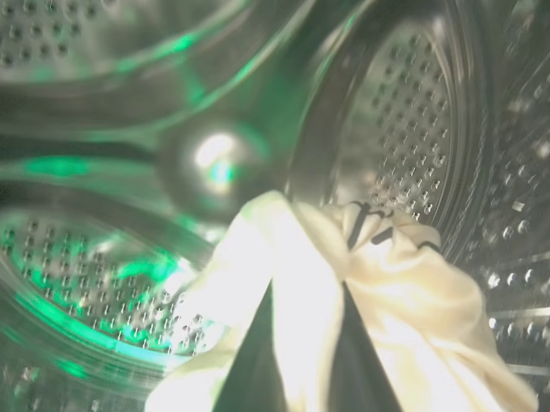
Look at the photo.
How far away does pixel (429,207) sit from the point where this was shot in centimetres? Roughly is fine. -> 29cm
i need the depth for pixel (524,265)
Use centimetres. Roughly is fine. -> 22cm
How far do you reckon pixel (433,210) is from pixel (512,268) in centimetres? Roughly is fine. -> 8cm
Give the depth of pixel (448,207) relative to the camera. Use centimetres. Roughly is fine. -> 28cm
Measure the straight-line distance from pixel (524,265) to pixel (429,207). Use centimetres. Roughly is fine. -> 9cm
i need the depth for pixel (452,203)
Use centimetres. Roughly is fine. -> 28cm
